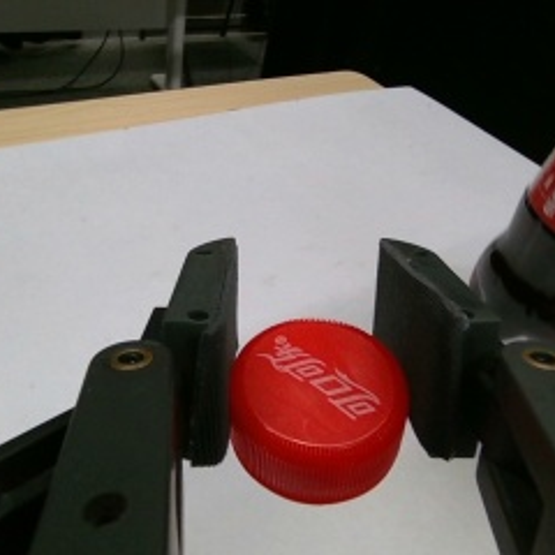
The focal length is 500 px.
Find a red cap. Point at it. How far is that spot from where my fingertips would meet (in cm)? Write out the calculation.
Where the fingertips would meet: pixel (317, 286), depth ~ 11.2 cm
Red cap: pixel (317, 382), depth ~ 8.4 cm
Ahead = object depth - fingertip depth = 8.4 - 11.2 = -2.8 cm
Right of the fingertips ~ -0.2 cm
Down from the fingertips ~ 1.6 cm
Distance = sqrt(ahead**2 + right**2 + down**2) = sqrt((-2.8)**2 + (-0.2)**2 + 1.6**2) = 3.2 cm
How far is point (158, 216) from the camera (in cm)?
37.5
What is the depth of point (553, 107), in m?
0.96
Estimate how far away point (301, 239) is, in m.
0.39
